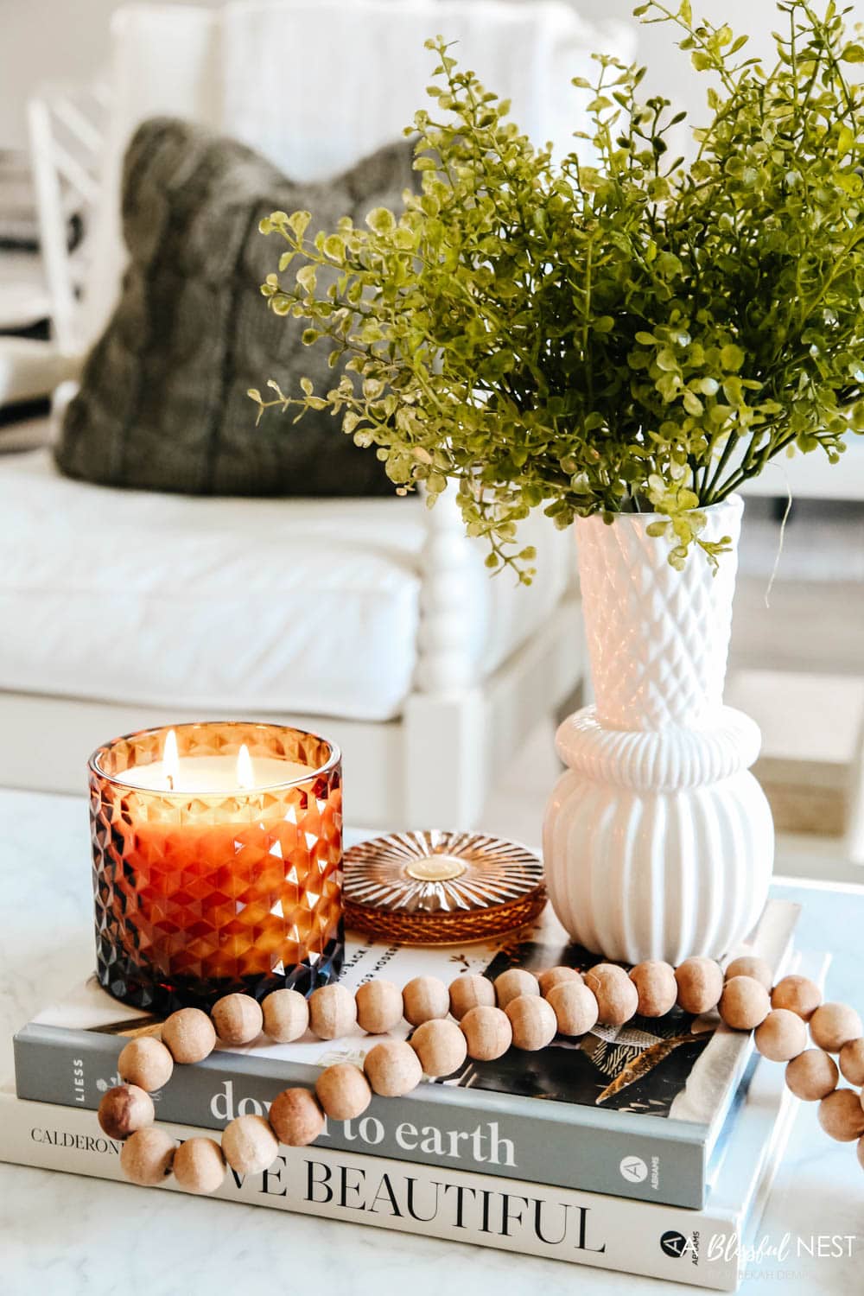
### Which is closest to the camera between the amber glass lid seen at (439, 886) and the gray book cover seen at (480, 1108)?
The gray book cover

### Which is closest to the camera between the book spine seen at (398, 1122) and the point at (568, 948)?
The book spine seen at (398, 1122)

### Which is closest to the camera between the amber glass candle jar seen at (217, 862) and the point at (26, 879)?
The amber glass candle jar seen at (217, 862)

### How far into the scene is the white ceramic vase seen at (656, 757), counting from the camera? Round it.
Approx. 94 centimetres

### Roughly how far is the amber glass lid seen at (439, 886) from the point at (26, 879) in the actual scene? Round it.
Approx. 28 centimetres

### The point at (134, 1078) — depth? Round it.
Approx. 85 centimetres

